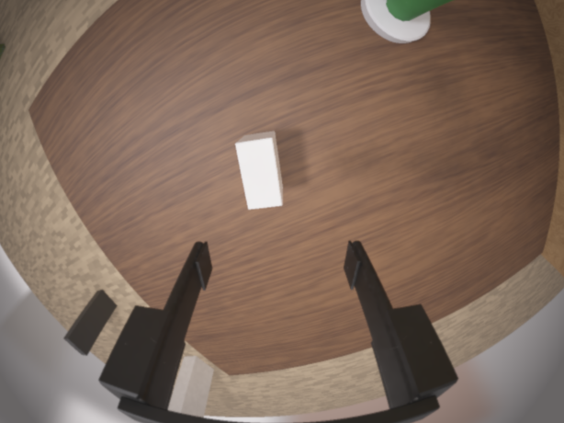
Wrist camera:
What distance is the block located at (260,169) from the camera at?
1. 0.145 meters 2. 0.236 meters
2
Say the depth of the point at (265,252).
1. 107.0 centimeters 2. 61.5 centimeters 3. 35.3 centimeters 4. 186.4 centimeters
3
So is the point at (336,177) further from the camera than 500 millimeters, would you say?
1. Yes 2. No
2
